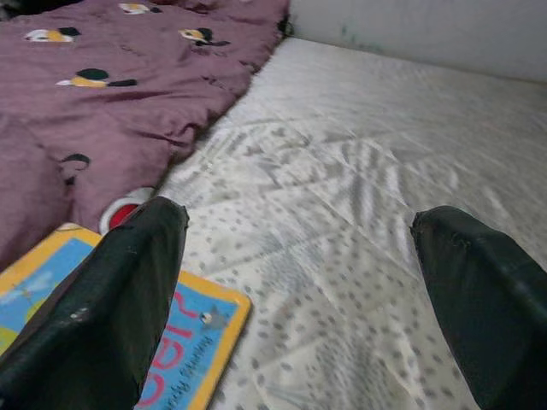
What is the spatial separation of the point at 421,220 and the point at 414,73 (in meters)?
1.179

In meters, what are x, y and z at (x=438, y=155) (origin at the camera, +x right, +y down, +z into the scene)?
(0.297, -0.085, 0.625)

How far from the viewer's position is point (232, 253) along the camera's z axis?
35.5cm

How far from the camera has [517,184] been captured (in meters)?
0.571

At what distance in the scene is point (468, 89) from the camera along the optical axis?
3.451 feet

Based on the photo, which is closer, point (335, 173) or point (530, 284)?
point (530, 284)

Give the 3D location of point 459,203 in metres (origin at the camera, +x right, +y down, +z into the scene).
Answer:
(0.264, 0.002, 0.495)

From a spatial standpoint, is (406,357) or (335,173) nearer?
(406,357)

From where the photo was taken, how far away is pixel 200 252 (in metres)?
0.350

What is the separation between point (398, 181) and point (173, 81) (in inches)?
17.84

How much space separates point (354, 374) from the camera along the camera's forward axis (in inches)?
10.52

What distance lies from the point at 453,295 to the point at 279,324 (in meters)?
0.233

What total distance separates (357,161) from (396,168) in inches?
2.47

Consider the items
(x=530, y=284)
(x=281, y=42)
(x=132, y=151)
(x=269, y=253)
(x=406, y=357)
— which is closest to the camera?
(x=530, y=284)

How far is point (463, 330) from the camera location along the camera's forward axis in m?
0.077

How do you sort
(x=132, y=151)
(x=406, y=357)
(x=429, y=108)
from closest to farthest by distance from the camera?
(x=406, y=357) < (x=132, y=151) < (x=429, y=108)

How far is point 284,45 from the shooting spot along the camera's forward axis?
1.177 metres

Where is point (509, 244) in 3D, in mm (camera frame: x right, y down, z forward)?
(48, 9, 71)

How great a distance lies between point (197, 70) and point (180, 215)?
72.5 cm

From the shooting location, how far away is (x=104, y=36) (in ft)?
2.926

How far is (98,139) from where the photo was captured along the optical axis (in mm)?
438

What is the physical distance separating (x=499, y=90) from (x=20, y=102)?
1.243 metres

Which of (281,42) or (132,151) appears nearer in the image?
(132,151)
